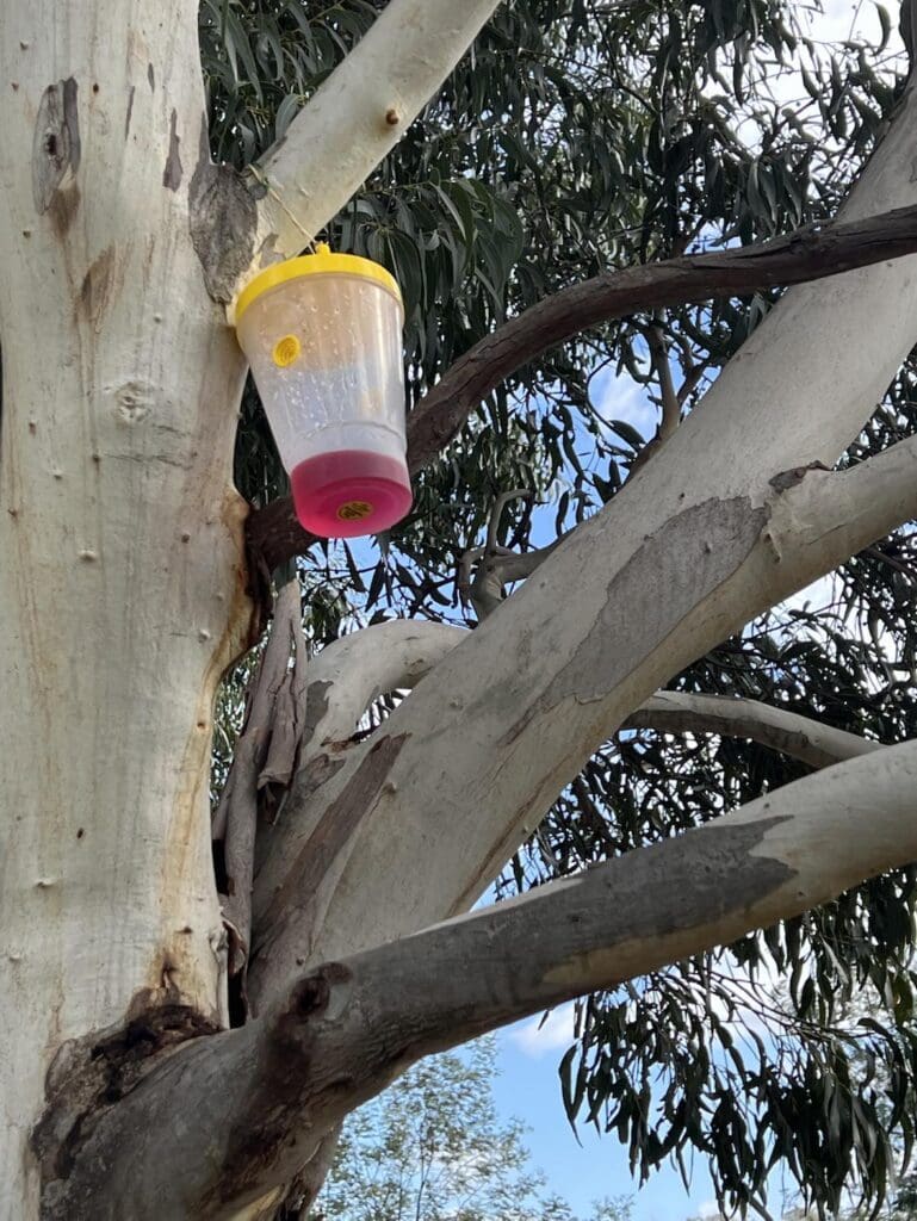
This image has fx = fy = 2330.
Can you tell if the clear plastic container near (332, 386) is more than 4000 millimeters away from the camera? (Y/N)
N.
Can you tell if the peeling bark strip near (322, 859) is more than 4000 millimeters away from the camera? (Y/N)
N.
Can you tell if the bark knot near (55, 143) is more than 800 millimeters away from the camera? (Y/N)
Y.
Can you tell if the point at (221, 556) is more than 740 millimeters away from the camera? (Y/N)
Y.
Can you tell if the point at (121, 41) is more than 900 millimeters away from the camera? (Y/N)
Y.
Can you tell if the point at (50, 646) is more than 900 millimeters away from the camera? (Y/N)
Y.
